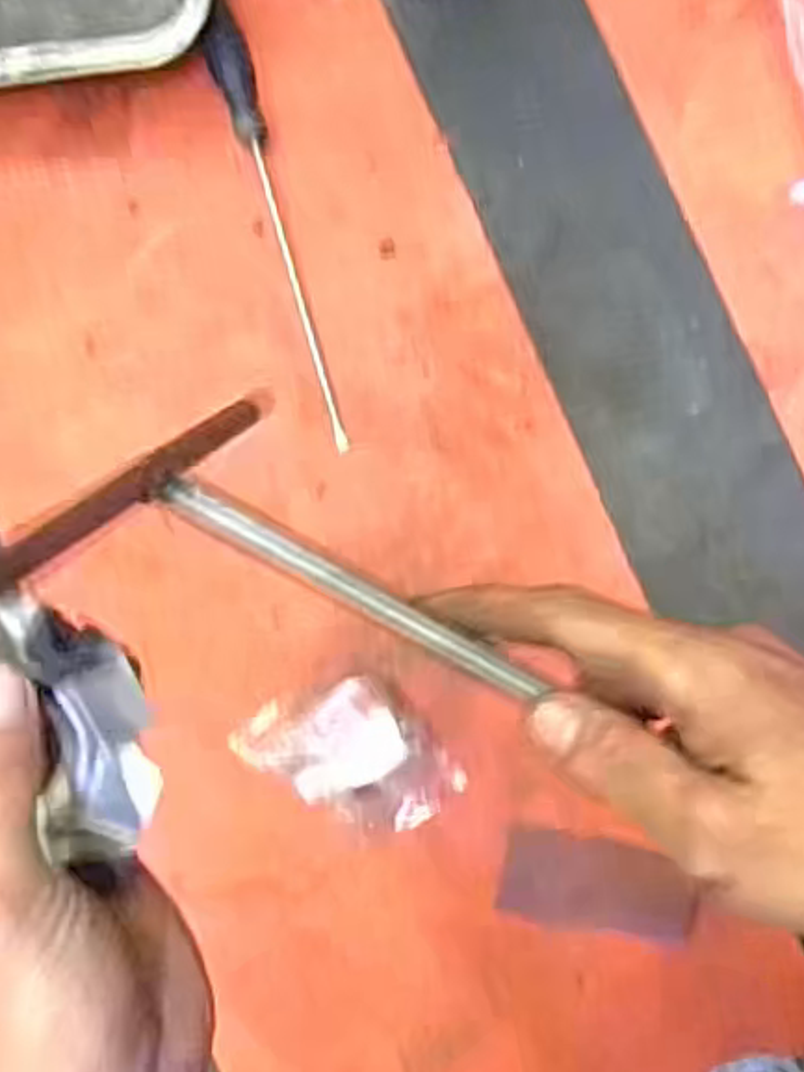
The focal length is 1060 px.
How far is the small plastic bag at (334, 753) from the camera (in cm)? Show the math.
Edge pixels: (294, 700), (417, 829)
Physical span ≈ 9.1 cm
Apparent span = √((417 - 294)² + (829 - 700)²) = 178 px
Distance = focal length · physical span / apparent span = 1060 · 9.1 / 178 = 54.2 cm
